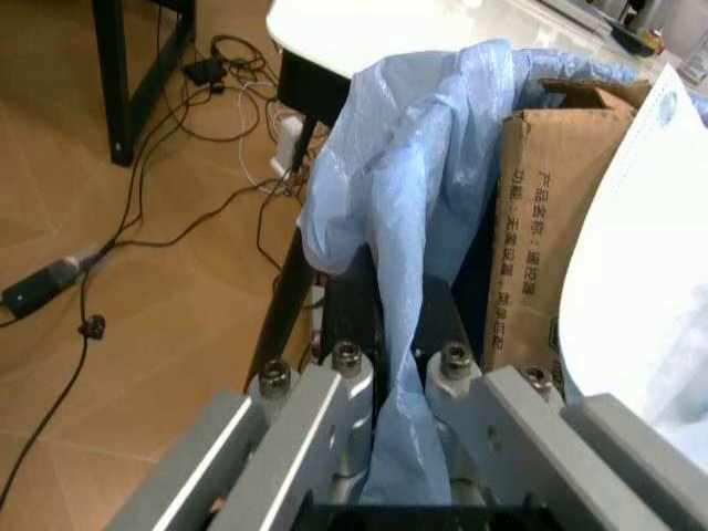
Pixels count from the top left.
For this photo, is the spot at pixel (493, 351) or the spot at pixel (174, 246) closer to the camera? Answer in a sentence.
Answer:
Comparing how far the spot at pixel (493, 351) and the spot at pixel (174, 246) are from the camera, the nearer is the spot at pixel (493, 351).
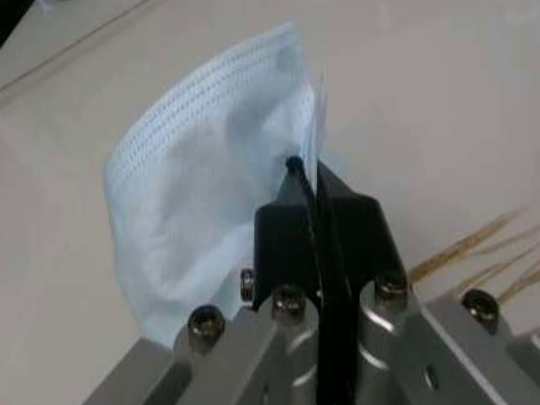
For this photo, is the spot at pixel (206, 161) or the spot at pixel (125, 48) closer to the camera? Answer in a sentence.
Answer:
Comparing how far the spot at pixel (206, 161) and the spot at pixel (125, 48) are from the camera, the nearer is the spot at pixel (206, 161).
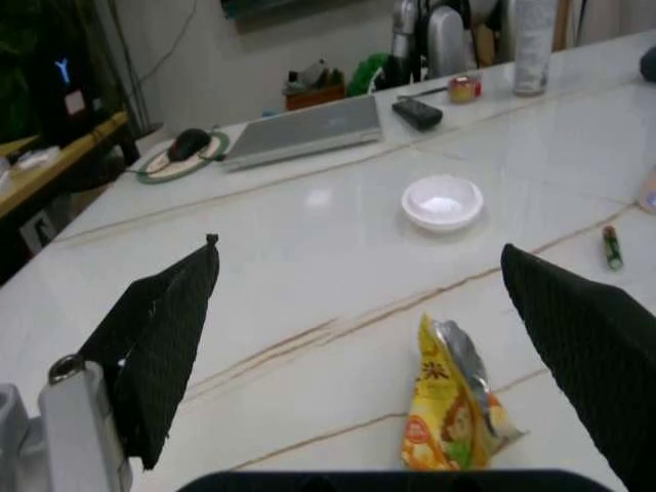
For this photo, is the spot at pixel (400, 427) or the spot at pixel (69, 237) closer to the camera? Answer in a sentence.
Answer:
Comparing how far the spot at pixel (400, 427) and the spot at pixel (69, 237) are from the camera, the nearer is the spot at pixel (400, 427).
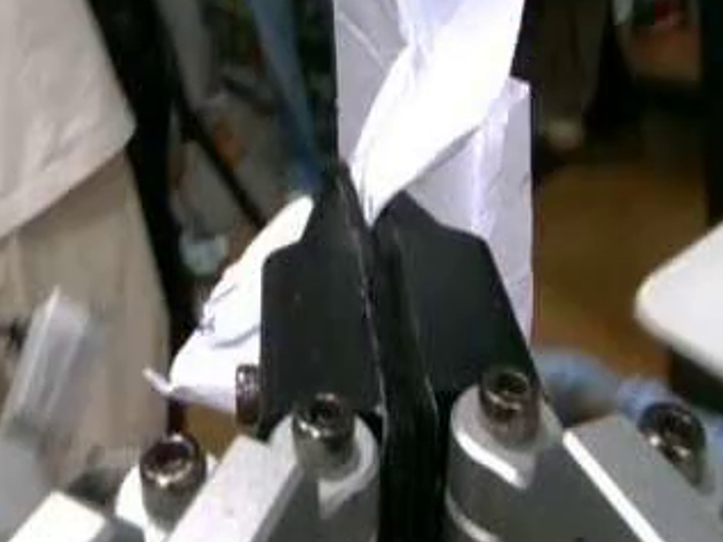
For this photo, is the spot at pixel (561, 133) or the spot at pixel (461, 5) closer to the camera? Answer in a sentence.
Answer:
Comparing how far the spot at pixel (561, 133) and the spot at pixel (461, 5) are from the camera, the nearer is the spot at pixel (461, 5).
